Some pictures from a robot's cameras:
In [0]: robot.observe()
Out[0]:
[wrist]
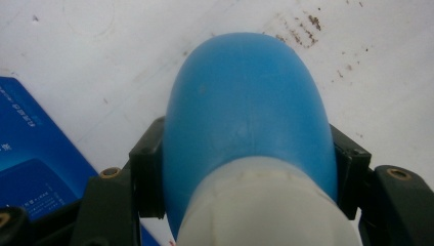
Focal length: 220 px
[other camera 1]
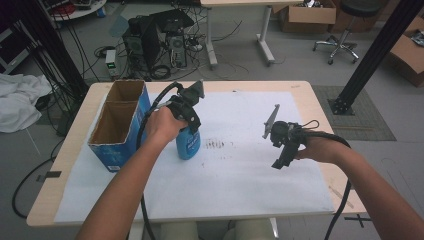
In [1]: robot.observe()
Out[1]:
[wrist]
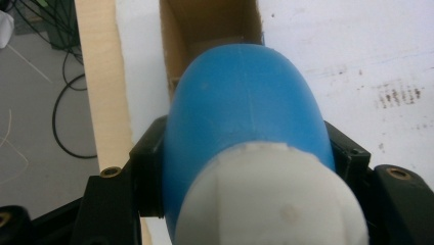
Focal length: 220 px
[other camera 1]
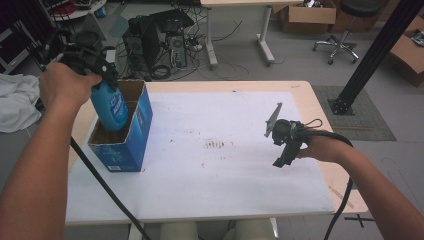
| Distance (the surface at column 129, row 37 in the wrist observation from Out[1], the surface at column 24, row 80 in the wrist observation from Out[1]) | 111 centimetres |
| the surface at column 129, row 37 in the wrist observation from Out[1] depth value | 41 centimetres |
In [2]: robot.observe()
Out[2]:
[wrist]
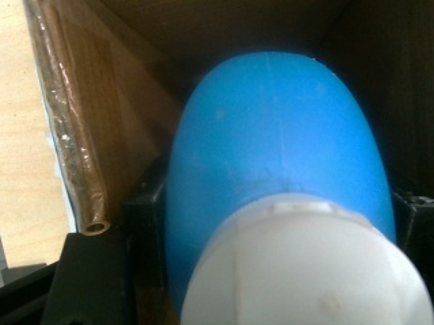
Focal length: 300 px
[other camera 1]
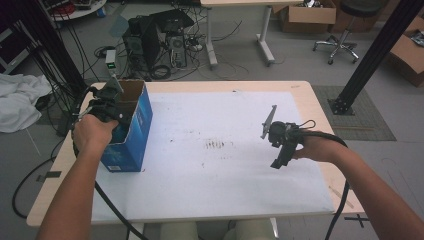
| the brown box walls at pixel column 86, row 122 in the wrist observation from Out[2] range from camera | 7 centimetres |
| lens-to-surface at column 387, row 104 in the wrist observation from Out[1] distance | 36 centimetres |
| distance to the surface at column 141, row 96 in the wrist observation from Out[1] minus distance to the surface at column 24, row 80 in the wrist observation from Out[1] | -74 centimetres |
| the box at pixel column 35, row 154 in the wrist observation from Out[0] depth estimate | 18 centimetres |
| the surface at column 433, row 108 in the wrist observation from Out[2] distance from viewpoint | 8 centimetres |
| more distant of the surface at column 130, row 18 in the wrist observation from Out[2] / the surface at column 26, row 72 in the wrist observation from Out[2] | the surface at column 26, row 72 in the wrist observation from Out[2] |
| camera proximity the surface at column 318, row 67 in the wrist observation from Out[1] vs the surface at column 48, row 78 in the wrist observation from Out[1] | the surface at column 318, row 67 in the wrist observation from Out[1] |
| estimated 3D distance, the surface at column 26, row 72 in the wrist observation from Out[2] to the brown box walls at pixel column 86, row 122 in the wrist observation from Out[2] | 25 centimetres |
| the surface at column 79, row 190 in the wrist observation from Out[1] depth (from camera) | 111 centimetres |
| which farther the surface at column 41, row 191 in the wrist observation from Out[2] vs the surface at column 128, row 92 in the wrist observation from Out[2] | the surface at column 41, row 191 in the wrist observation from Out[2] |
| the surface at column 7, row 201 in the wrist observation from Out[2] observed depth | 28 centimetres |
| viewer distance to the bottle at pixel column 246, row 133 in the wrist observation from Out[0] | 7 centimetres |
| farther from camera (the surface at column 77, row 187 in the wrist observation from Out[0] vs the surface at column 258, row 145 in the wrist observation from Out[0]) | the surface at column 77, row 187 in the wrist observation from Out[0] |
